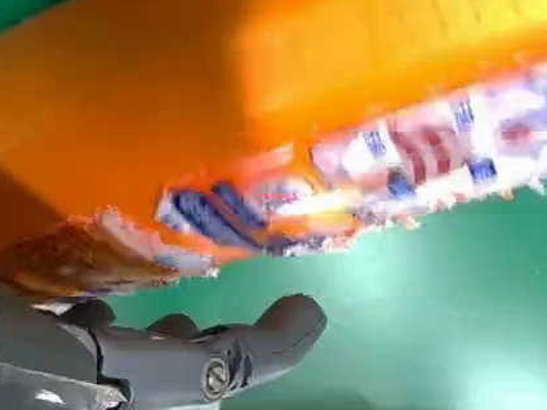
Q1. From where this photo was taken, how far away is pixel 360,377 (inches)? Return JSON.
A1. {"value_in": 19.0}

Q2. Checking: how far is pixel 234,302 from my camera right now (inches)? Return JSON.
A2. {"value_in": 13.7}

Q3. What depth does the camera see pixel 401,380 at (inches)? Return JSON.
A3. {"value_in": 19.1}

Q4. Can you tell how far pixel 409,375 is from the camera (inches)? Return JSON.
A4. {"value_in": 18.7}

